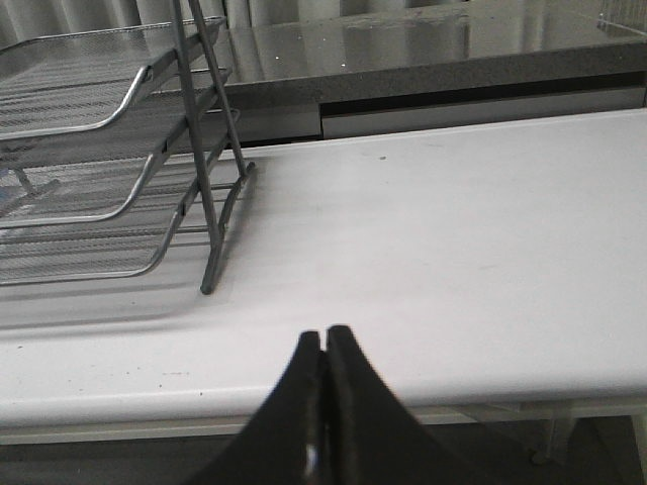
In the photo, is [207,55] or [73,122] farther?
[207,55]

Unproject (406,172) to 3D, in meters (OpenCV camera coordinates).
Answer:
(0.106, -0.072, 0.608)

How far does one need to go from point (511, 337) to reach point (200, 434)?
228 mm

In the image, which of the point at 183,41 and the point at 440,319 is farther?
the point at 183,41

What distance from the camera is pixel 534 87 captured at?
70.3cm

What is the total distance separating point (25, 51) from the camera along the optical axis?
2.025ft

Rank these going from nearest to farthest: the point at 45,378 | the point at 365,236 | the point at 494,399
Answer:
1. the point at 494,399
2. the point at 45,378
3. the point at 365,236

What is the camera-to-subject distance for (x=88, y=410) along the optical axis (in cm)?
34.6

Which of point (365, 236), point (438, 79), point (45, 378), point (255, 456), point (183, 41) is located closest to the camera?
point (255, 456)

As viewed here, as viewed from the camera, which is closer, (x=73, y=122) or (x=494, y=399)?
(x=494, y=399)

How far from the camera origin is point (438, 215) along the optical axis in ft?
1.680

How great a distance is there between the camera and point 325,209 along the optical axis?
550 millimetres

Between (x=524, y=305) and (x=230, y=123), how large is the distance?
37.8cm

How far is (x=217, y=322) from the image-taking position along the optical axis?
402 mm

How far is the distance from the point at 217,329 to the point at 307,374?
320 mm

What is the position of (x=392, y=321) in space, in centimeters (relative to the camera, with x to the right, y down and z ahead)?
(5.5, 7.0, 38.1)

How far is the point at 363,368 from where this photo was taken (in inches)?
3.61

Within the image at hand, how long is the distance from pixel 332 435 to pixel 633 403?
318 millimetres

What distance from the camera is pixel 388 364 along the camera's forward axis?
34.5 centimetres

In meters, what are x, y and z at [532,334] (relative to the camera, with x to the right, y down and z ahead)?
(0.150, 0.074, 0.354)

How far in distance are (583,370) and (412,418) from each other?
30.1 cm

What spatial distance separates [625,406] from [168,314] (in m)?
0.341

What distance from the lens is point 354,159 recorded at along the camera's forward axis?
2.169 ft
